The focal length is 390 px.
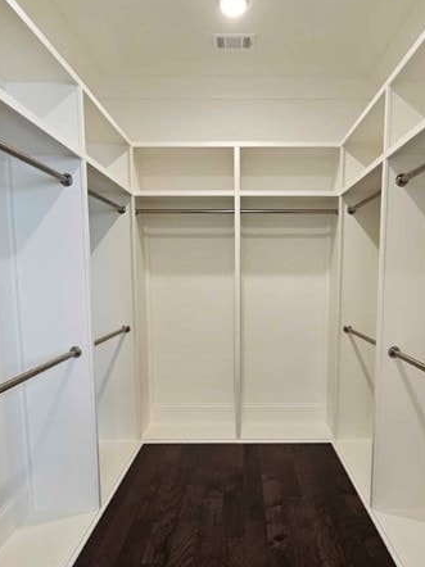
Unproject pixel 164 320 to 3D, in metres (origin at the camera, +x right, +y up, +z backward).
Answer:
(-0.38, -0.33, -3.30)

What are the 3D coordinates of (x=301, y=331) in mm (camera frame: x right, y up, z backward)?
(755, -424, -3192)

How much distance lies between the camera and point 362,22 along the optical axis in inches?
93.1

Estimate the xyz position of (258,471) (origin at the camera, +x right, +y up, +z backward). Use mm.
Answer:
(313, -1258, -2449)

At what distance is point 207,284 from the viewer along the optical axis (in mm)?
3258

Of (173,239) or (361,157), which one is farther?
(173,239)

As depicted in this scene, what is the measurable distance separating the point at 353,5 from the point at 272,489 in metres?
2.79

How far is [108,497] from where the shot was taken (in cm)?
221

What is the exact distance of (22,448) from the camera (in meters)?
2.11

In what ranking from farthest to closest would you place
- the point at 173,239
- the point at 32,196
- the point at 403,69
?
1. the point at 173,239
2. the point at 32,196
3. the point at 403,69

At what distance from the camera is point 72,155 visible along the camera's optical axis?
2.04 m

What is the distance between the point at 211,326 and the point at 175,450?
1.03m

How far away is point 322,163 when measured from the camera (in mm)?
3103

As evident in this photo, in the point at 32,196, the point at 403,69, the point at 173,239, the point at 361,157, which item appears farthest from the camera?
the point at 173,239

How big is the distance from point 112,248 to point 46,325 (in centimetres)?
90

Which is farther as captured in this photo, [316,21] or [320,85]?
[320,85]

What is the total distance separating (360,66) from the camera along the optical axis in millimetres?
2807

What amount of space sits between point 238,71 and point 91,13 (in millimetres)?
1022

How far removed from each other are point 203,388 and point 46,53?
248 cm

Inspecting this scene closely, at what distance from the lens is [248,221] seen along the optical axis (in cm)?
320

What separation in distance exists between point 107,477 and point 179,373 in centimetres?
109

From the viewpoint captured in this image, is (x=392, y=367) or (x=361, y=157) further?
(x=361, y=157)

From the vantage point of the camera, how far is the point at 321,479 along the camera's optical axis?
233cm
